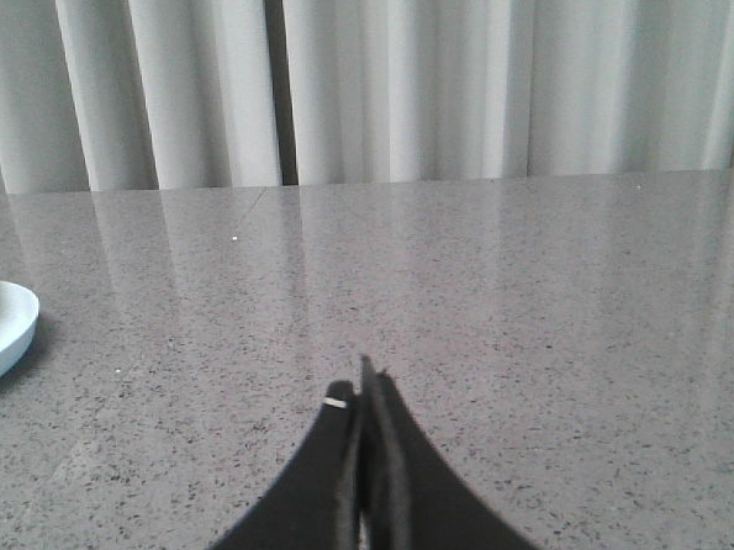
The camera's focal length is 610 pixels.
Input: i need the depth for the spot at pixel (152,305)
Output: 0.423 metres
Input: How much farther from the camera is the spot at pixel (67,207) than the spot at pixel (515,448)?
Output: 0.416 metres
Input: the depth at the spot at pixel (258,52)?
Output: 0.686 metres
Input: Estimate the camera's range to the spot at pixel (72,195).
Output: 0.740 metres
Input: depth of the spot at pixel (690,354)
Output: 0.337 metres
